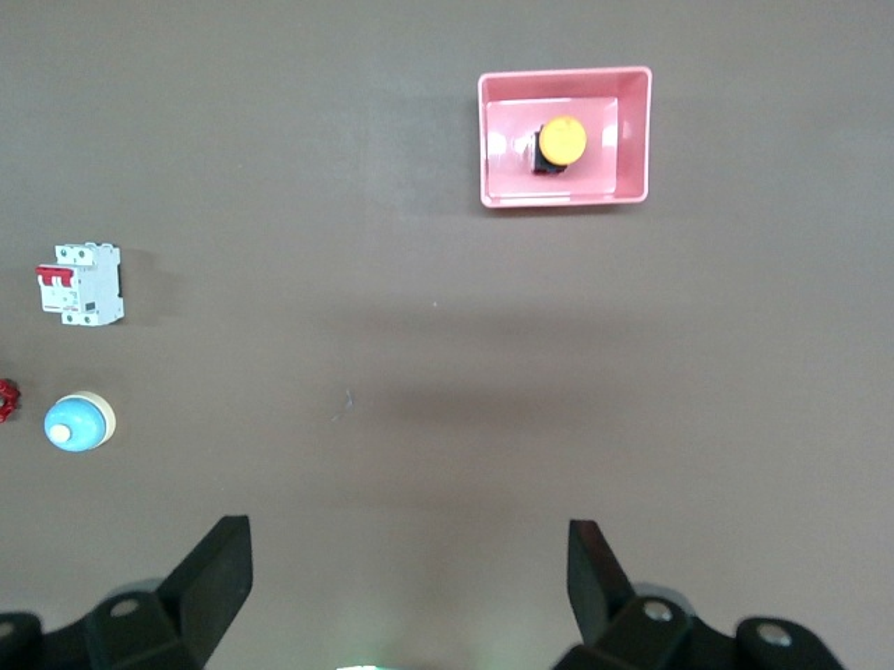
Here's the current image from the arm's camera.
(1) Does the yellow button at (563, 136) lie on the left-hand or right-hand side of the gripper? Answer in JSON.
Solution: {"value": "right"}
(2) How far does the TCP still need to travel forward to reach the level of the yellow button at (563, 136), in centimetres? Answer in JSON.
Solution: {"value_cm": 30.4}
